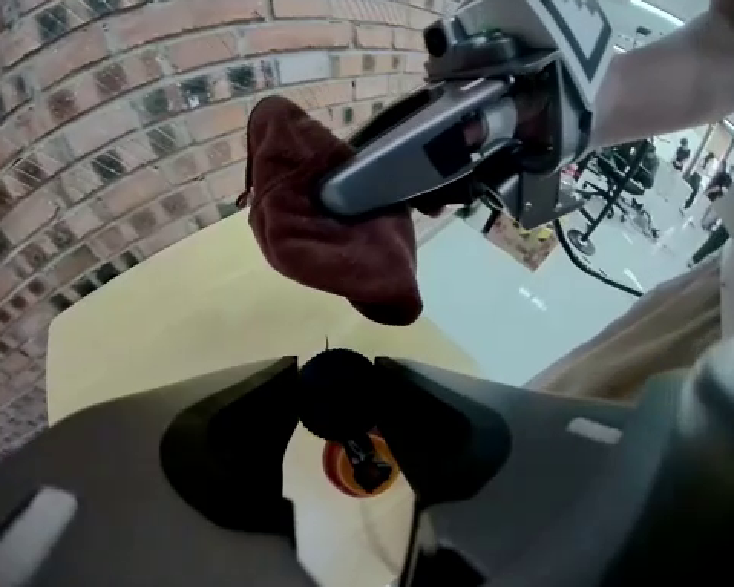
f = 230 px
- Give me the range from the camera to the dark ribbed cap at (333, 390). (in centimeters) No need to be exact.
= 10
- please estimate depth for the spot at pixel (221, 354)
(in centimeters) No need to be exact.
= 28
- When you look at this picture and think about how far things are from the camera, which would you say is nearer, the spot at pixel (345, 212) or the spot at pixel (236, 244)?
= spot at pixel (345, 212)
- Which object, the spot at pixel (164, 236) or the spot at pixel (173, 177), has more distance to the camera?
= spot at pixel (164, 236)
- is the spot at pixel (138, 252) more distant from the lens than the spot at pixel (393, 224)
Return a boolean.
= True
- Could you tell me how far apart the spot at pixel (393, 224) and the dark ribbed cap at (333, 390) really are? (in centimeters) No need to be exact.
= 9
